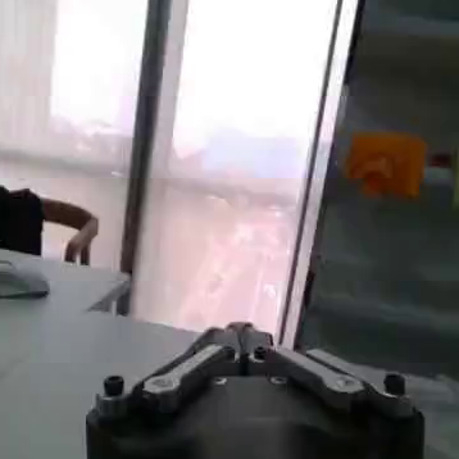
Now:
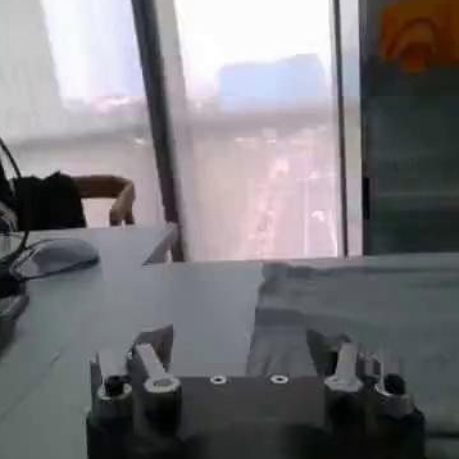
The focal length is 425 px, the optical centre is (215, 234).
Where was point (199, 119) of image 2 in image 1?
[178, 170]
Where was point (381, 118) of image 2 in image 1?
[337, 221]
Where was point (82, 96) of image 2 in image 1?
[70, 117]
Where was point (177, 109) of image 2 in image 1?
[160, 156]
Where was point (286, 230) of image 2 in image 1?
[230, 298]
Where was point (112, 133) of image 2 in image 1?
[90, 165]
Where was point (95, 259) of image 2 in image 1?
[44, 293]
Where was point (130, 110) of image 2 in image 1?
[113, 143]
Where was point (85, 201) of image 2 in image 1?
[46, 224]
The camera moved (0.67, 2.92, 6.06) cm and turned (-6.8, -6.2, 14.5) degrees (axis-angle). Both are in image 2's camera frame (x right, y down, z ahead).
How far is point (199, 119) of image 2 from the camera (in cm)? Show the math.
Match in image 1: (178, 170)
Lens distortion: small
Without the rotation = (178, 170) rotated by (6.8, 6.2, -14.5) degrees = (202, 124)
Parallax in y = 124 - 119 = 5 px, too small to triangulate
Depth by eye ~ 167.6 cm
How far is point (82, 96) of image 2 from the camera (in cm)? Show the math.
Match in image 1: (70, 117)
Lens distortion: small
Without the rotation = (70, 117) rotated by (6.8, 6.2, -14.5) degrees = (85, 101)
Parallax in y = 101 - 96 = 5 px, too small to triangulate
Depth by eye ~ 175.6 cm
